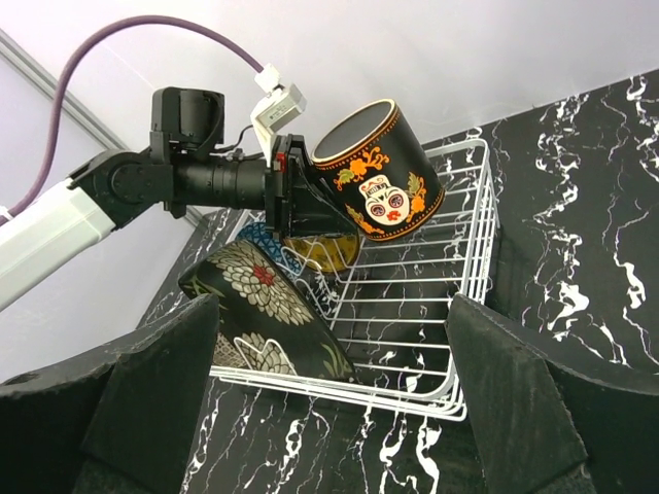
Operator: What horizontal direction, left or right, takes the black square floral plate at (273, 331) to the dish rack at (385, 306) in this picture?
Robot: Right
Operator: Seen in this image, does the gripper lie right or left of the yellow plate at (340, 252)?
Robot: Left
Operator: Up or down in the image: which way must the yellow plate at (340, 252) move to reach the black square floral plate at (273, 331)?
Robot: Down
